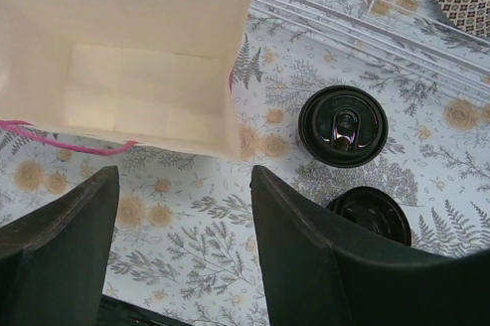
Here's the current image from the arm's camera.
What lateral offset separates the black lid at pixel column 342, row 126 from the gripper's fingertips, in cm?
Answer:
Around 16.0cm right.
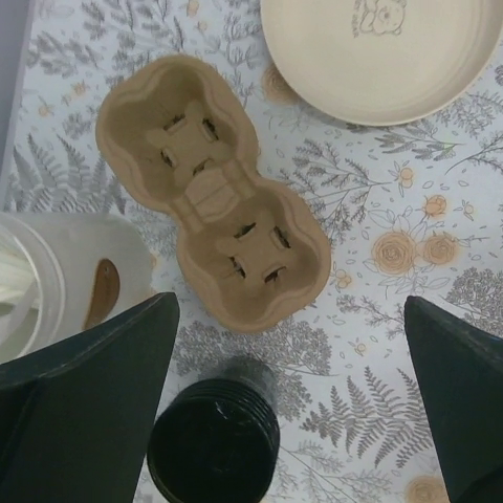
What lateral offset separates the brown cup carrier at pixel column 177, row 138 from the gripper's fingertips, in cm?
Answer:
Around 9.8cm left.
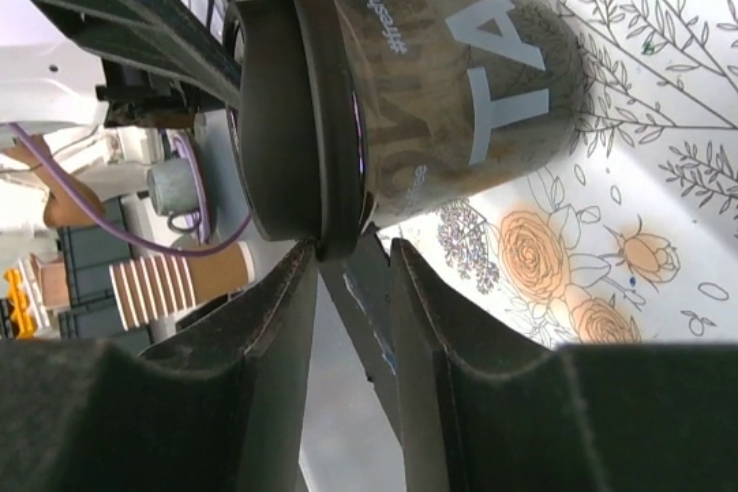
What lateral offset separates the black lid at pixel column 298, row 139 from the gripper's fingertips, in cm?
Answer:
Around 1.3cm left.
